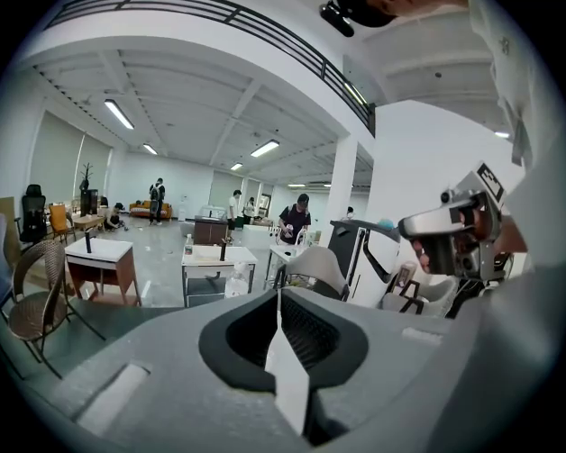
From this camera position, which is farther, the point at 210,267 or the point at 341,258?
the point at 341,258

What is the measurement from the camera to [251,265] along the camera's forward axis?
4.349 ft

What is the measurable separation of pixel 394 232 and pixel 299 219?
52.26 inches

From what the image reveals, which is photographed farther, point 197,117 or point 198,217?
point 198,217

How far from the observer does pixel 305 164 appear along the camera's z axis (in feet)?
13.652

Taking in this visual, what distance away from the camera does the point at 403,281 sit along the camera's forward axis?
4.280 ft

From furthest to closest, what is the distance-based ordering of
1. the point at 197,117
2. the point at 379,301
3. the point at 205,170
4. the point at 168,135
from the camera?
the point at 205,170, the point at 168,135, the point at 197,117, the point at 379,301

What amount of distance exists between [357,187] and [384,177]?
3209 millimetres

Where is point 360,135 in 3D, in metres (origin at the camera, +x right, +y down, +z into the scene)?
(1.355, -1.568, 1.897)

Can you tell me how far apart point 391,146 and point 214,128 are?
377.2 centimetres

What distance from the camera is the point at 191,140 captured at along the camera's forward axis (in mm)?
3117

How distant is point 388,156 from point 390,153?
6.6cm

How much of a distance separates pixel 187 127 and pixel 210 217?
7.780ft

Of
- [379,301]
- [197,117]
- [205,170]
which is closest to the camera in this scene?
[379,301]

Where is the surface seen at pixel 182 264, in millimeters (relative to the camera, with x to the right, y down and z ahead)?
(-812, 313, 937)

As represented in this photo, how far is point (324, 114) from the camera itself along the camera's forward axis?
4.742ft

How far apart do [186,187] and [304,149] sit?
4668mm

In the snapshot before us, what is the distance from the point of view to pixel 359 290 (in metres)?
1.122

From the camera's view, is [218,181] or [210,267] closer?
[210,267]

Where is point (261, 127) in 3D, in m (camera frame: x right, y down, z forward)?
(-0.432, -2.042, 2.402)

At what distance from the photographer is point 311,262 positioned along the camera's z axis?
3.730 ft

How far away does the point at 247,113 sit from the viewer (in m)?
1.951

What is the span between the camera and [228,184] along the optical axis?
17.787ft
